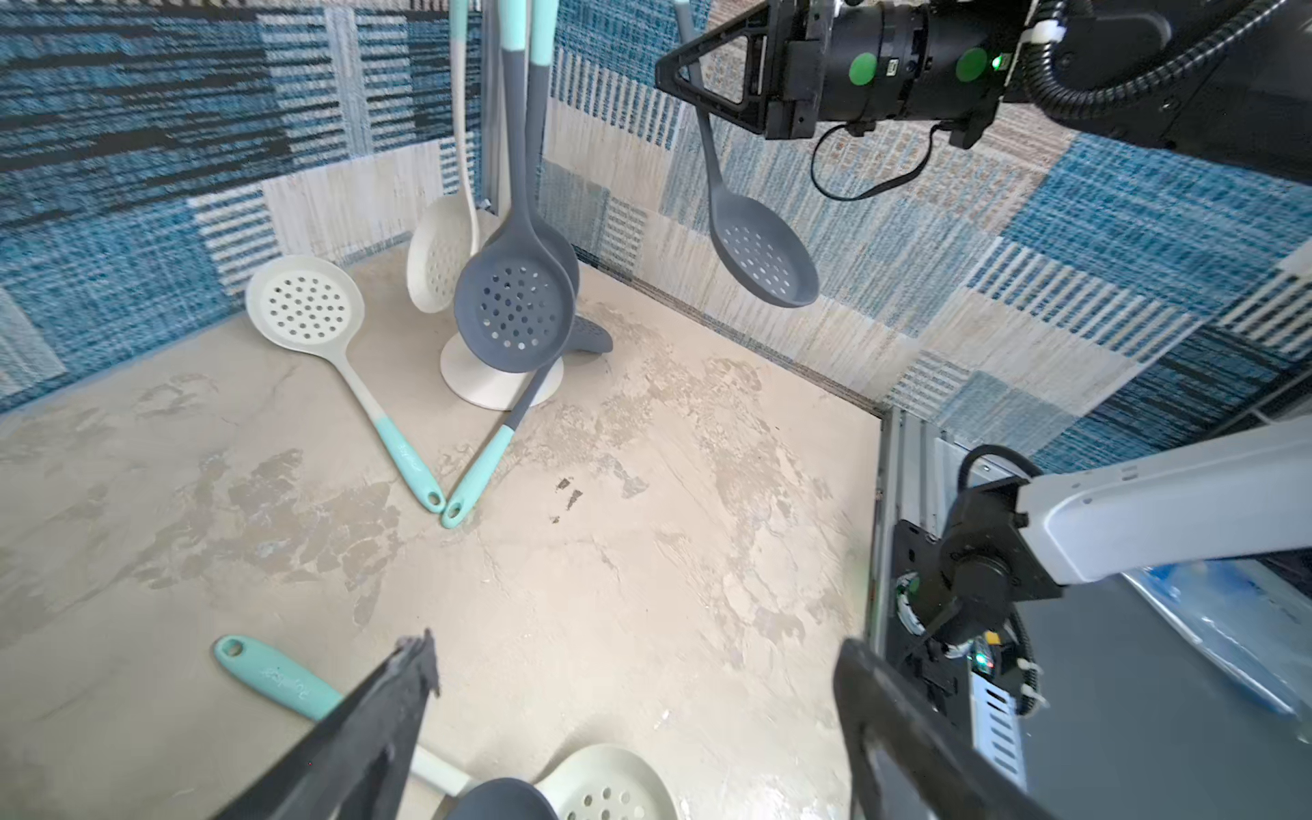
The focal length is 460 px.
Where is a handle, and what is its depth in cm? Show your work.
Pixel: (475, 480)
Edges: (446, 527), (509, 426)
Apparent size = sqrt((509 - 446)^2 + (527 - 426)^2) = 119 px
Actual size: about 10.4 cm
Distance from the camera = focal length * actual size / apparent size = 460 * 10.4 / 119 = 40.2 cm
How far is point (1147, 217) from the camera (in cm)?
45.4
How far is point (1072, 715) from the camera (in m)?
0.417
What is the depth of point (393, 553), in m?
0.370
